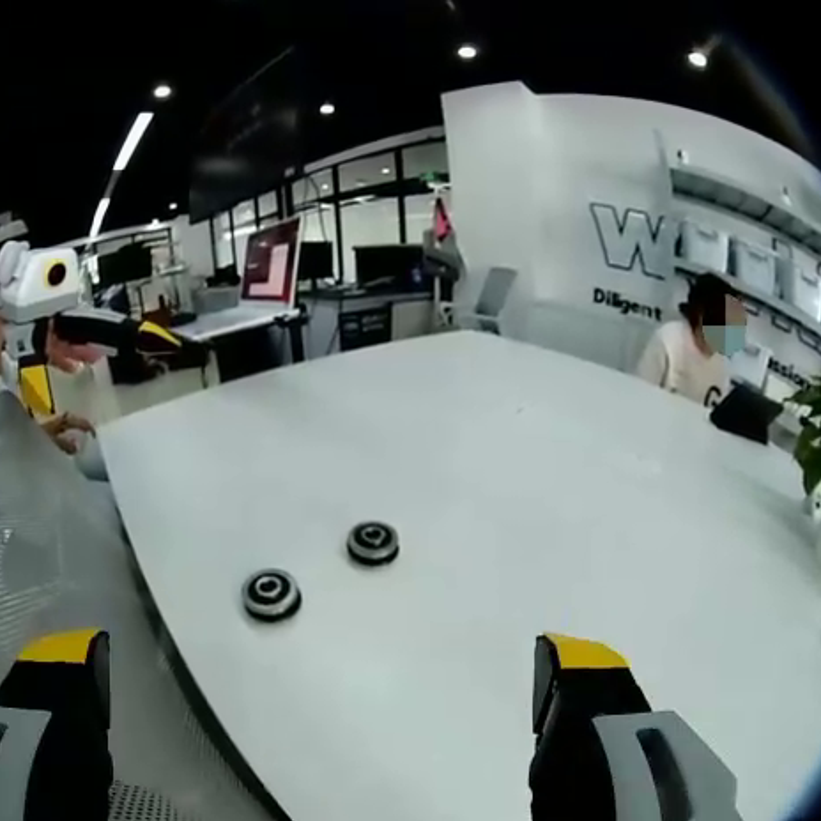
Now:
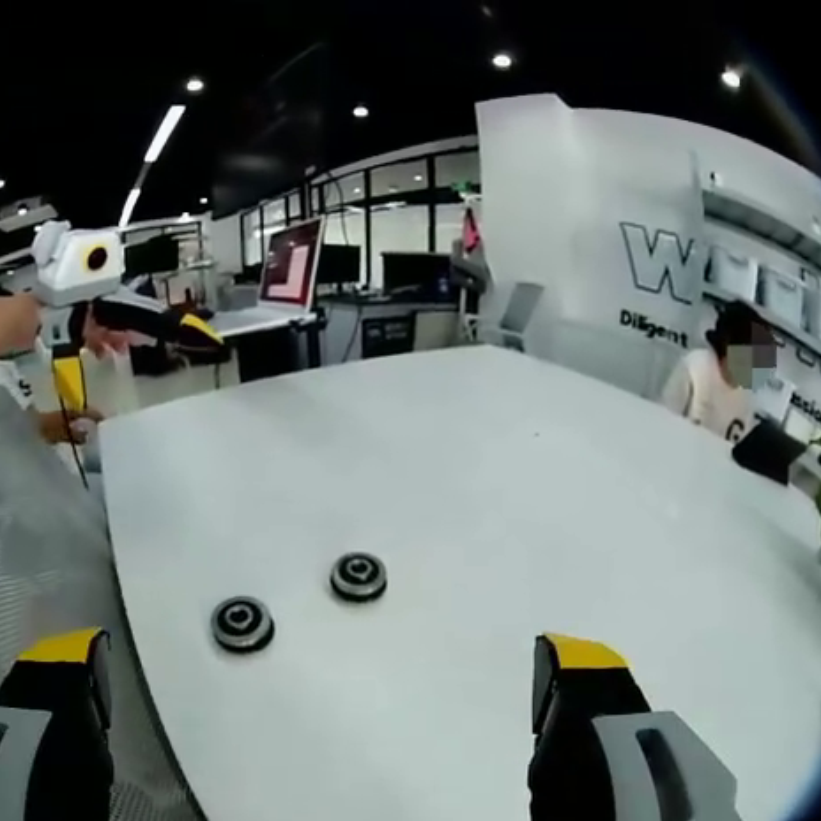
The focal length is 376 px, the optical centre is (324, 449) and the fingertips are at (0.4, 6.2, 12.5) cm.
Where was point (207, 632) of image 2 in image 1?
[238, 603]
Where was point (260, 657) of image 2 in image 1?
[290, 625]
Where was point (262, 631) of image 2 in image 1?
[290, 600]
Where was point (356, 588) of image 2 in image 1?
[372, 552]
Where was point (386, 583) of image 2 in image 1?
[398, 547]
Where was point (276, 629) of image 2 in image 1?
[303, 597]
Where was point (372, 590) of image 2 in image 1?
[386, 553]
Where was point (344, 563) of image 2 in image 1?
[358, 531]
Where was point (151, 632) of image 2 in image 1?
[181, 609]
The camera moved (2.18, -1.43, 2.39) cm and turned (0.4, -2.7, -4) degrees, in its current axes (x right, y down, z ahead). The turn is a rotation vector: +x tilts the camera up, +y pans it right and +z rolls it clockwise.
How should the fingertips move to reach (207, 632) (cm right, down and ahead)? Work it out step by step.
In image 1: (238, 603)
Lens distortion: too large to triangulate
Depth by eye ≈ 23.8 cm
Right of the camera ≈ -8.3 cm
Down from the camera ≈ 13.2 cm
From the fingertips = (right, down, depth) - fingertips = (-8.3, 13.2, 23.8) - (0.4, 6.2, 12.5) = (-8.7, 7.0, 11.3) cm
Between the fingers? no
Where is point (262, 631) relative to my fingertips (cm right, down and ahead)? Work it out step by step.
In image 1: (290, 600)
Lens distortion: too large to triangulate
Depth by eye ≈ 22.3 cm
Right of the camera ≈ -4.0 cm
Down from the camera ≈ 11.9 cm
From the fingertips = (right, down, depth) - fingertips = (-4.0, 11.9, 22.3) - (0.4, 6.2, 12.5) = (-4.4, 5.7, 9.8) cm
Between the fingers? no
